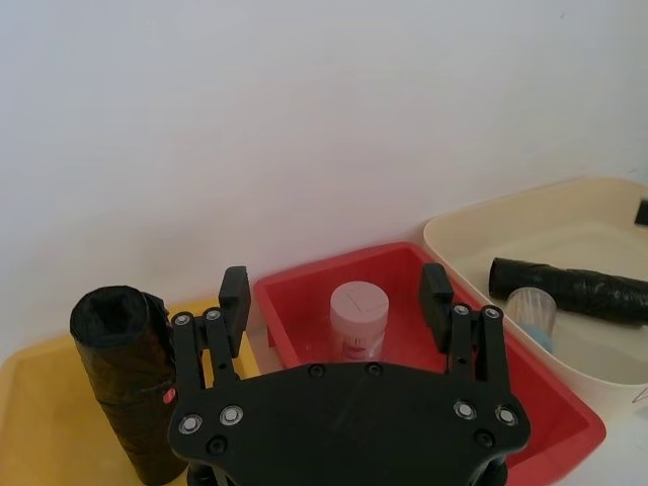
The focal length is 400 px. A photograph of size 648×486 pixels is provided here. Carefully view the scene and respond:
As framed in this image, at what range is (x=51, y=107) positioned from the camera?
0.788 feet

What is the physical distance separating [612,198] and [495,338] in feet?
1.780

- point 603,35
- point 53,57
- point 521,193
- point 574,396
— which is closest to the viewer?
point 53,57

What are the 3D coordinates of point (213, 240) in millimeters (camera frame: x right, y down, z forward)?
(-94, -4, 340)

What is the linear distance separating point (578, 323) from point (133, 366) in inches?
17.34

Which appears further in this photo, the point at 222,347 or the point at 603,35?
the point at 603,35

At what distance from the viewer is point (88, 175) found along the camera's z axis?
0.883 ft

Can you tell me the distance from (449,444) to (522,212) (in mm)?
490

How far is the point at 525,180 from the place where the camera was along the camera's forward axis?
1.621ft

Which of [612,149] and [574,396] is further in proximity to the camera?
[612,149]

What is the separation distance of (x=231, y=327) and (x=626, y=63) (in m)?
0.539

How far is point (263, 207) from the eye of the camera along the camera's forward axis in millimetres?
350

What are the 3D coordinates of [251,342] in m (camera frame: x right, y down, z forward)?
(-0.072, 0.099, 0.401)

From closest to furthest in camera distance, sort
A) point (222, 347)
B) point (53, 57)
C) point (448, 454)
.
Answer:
point (448, 454) < point (222, 347) < point (53, 57)

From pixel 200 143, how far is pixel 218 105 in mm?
30

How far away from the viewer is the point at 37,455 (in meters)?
0.292

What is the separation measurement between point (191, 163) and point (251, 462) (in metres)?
0.250

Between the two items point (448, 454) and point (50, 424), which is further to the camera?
point (50, 424)

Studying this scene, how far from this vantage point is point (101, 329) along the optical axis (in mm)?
210

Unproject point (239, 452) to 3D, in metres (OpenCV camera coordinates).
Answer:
(-0.020, 0.050, 0.096)

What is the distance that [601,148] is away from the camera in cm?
52.1

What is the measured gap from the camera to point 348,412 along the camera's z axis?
0.103 metres

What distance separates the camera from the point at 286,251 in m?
0.385
